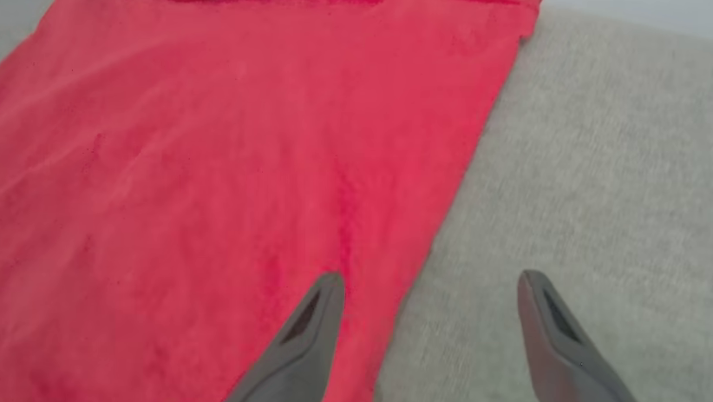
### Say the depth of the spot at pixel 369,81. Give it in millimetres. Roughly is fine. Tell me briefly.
The spot at pixel 369,81 sits about 271 millimetres away.

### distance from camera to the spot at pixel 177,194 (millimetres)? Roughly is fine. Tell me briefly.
Roughly 246 millimetres.

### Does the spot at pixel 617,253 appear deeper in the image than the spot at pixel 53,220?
Nope.

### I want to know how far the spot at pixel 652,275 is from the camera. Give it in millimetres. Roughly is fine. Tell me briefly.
About 181 millimetres from the camera.

